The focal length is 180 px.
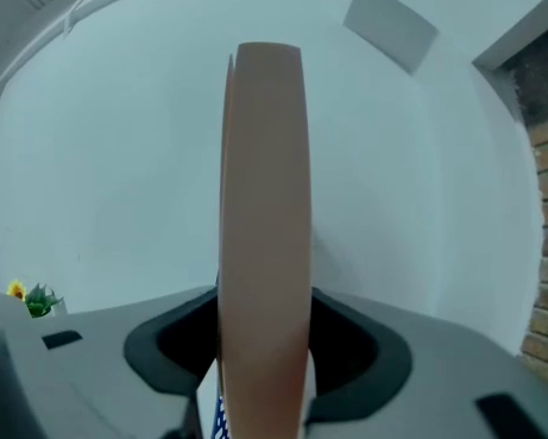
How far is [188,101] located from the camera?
30.5 centimetres

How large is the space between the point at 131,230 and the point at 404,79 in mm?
723

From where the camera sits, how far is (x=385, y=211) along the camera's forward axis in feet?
1.019

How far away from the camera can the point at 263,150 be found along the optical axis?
0.077 m

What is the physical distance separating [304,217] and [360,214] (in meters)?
0.273

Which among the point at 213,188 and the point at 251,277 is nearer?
the point at 251,277

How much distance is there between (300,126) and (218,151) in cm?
26.6

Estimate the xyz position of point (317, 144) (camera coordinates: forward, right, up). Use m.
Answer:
(0.311, 0.082, 0.137)

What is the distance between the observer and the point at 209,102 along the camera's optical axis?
0.307 m

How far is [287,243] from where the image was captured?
76 millimetres

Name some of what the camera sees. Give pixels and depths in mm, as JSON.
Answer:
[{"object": "folder", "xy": [265, 248], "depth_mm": 74}]

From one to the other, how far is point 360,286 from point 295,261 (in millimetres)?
296

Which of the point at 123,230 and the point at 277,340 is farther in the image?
the point at 123,230

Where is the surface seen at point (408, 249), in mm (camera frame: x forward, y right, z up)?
(310, 264, -62)

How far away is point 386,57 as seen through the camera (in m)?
0.320

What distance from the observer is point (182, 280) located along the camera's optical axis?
0.301 m

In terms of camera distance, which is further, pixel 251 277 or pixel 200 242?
pixel 200 242

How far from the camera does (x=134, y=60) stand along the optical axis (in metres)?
0.298
